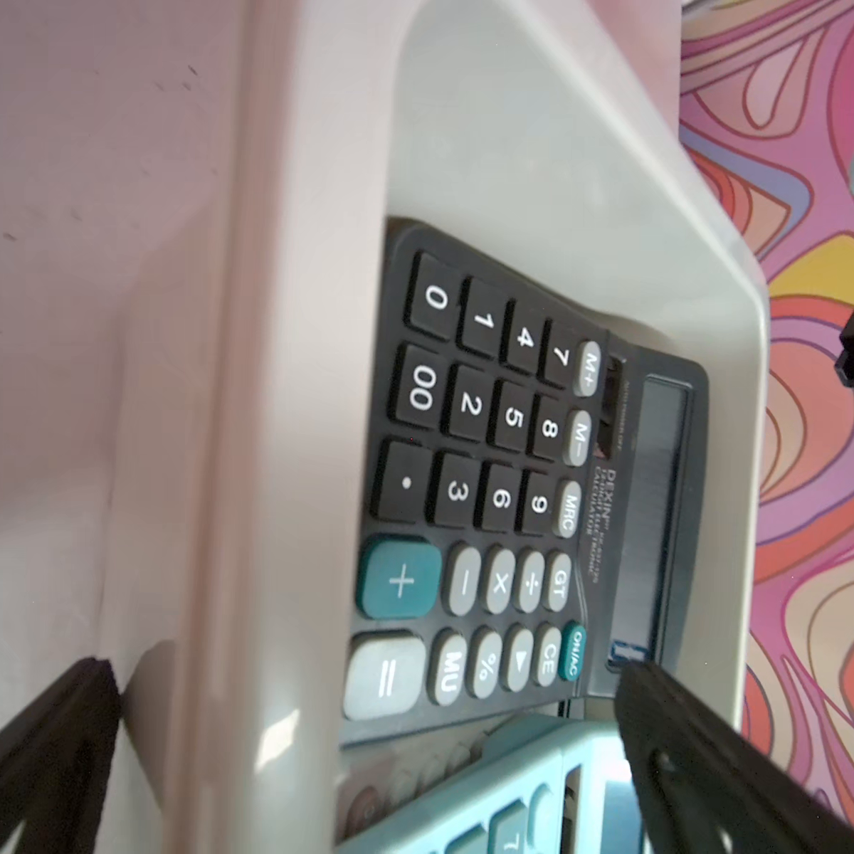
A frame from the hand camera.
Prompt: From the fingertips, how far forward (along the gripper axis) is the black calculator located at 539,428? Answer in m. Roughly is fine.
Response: 0.07 metres

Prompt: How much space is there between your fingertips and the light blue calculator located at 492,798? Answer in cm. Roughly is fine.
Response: 8 centimetres

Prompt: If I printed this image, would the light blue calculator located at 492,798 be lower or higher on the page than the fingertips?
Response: Lower

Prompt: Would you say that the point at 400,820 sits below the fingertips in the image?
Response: Yes

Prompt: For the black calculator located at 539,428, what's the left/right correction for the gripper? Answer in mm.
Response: Right by 47 millimetres

